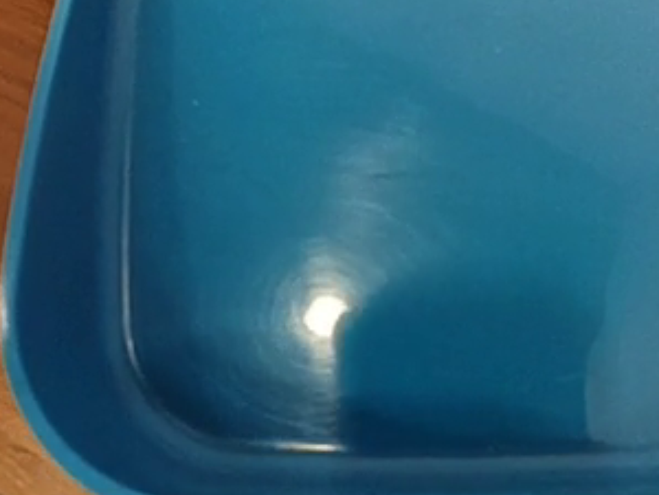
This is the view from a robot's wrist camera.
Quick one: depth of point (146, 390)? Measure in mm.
About 104 mm from the camera.
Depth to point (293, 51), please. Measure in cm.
The depth is 11.2 cm.
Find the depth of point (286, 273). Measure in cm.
It's 10.7 cm away.
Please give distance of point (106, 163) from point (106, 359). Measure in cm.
Just about 2.9 cm.
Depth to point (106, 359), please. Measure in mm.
Approximately 103 mm.
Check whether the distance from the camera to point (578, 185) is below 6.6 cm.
no
